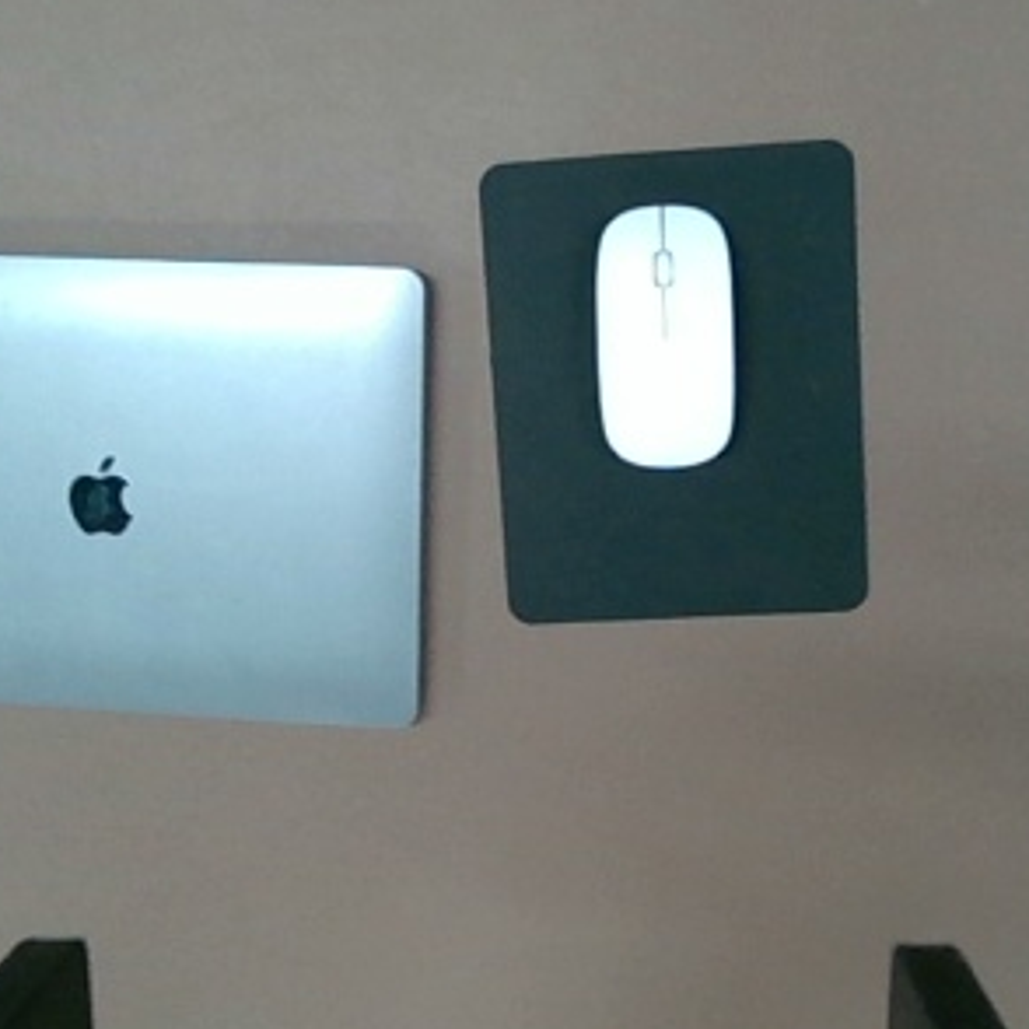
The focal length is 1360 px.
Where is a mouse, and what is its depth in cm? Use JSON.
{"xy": [659, 260], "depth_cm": 57.8}
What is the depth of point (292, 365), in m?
0.61
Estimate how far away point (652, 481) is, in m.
0.62
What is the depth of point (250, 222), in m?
0.61
